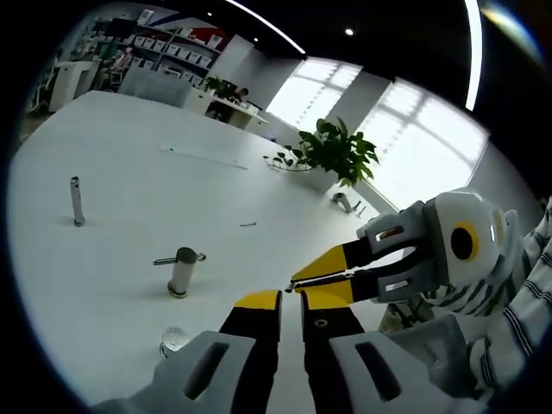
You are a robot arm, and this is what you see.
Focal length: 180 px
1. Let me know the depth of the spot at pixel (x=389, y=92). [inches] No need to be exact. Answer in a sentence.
The spot at pixel (x=389, y=92) is at a depth of 82 inches.
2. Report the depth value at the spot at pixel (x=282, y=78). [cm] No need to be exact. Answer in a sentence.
The range from the camera to the spot at pixel (x=282, y=78) is 356 centimeters.
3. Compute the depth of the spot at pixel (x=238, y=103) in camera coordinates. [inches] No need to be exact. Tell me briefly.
The depth of the spot at pixel (x=238, y=103) is 122 inches.
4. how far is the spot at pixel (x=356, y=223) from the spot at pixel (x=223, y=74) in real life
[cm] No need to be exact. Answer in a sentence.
The straight-line distance between the spot at pixel (x=223, y=74) and the spot at pixel (x=356, y=223) is 512 centimeters.
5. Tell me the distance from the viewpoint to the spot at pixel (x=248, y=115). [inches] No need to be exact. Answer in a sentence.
Looking through the camera, the spot at pixel (x=248, y=115) is about 115 inches away.
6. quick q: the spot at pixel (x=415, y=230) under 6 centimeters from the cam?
no
